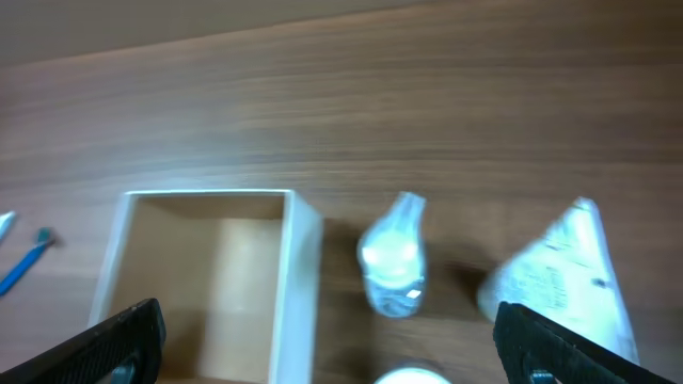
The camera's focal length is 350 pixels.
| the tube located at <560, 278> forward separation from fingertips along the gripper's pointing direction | 80 mm |
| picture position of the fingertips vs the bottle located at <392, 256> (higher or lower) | Lower |
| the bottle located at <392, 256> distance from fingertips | 132 mm |
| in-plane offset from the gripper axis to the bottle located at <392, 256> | Right: 34 mm / down: 59 mm |
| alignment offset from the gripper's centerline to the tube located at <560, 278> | Right: 121 mm / down: 50 mm |
